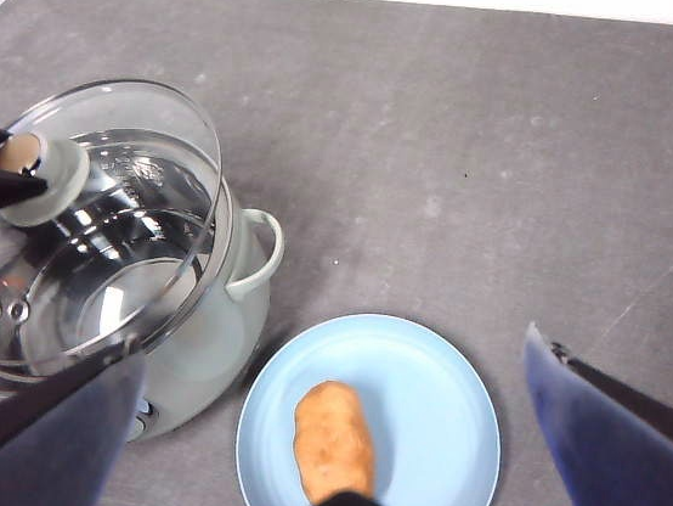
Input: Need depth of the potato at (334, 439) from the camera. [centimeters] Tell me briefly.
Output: From the viewpoint of this photo, the potato at (334, 439) is 39.0 centimetres away.
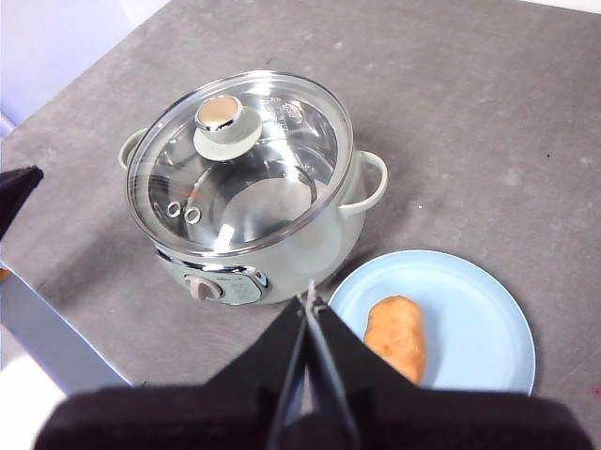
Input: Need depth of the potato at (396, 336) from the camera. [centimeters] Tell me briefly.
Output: From the viewpoint of this photo, the potato at (396, 336) is 38.7 centimetres away.
